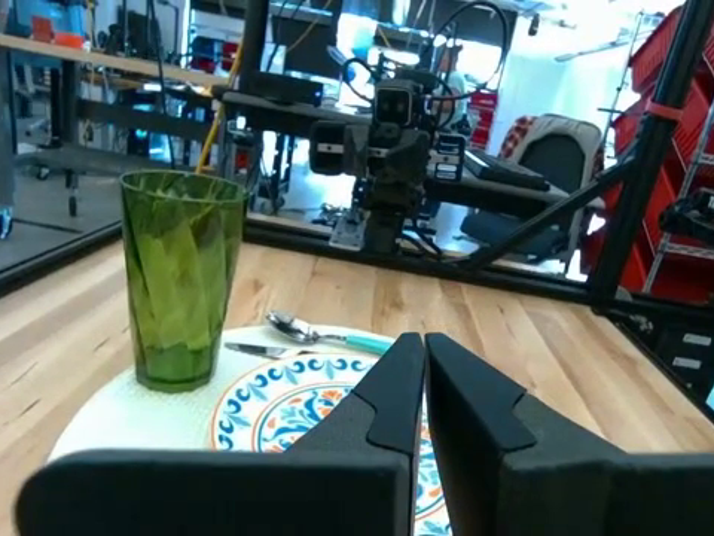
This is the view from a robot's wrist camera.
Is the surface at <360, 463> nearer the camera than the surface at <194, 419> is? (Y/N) Y
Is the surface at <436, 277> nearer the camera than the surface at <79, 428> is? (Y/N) N
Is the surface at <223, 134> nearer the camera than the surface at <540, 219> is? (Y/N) N
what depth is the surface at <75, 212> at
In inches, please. 110.9 in
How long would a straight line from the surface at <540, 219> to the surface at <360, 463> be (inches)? 30.4 in
